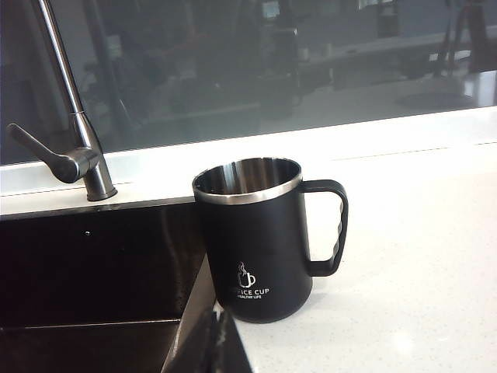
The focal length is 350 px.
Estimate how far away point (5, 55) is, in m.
0.594
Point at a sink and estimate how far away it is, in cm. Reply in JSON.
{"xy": [85, 265], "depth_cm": 54.9}
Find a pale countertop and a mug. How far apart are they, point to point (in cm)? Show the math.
Pale countertop: pixel (404, 257), depth ~ 32.6 cm
Mug: pixel (260, 242), depth ~ 24.3 cm
Offset across the image ~ 13.7 cm
Depth offset = 32.6 - 24.3 = 8.3 cm
Total distance = sqrt(offset across the image**2 + depth offset**2) = sqrt(13.7**2 + 8.3**2) = 16.0 cm
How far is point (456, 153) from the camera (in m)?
0.561
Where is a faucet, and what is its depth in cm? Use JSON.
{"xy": [87, 137], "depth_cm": 56.2}
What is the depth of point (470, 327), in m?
0.242
